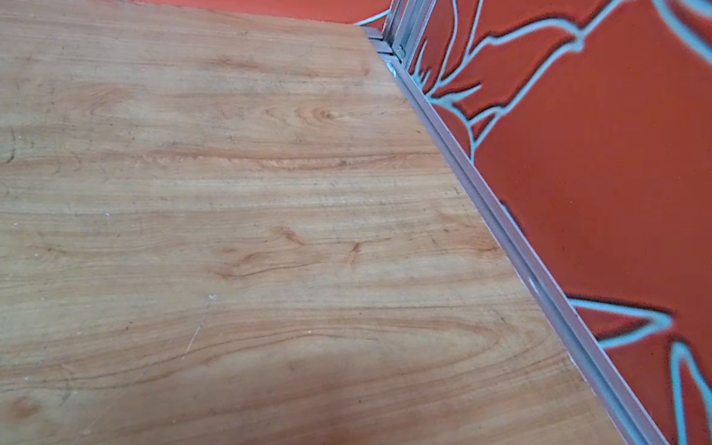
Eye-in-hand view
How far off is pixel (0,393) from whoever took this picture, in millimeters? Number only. 137
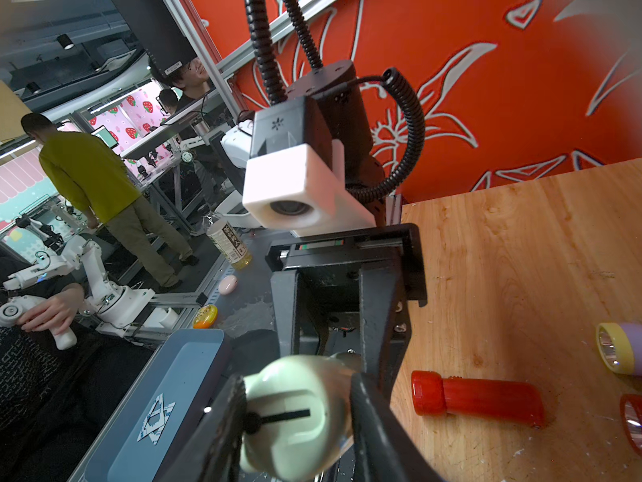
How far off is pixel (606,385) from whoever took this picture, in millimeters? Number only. 308
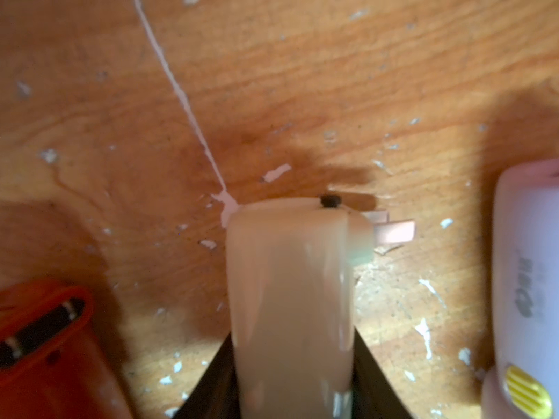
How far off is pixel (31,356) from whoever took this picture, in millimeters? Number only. 66
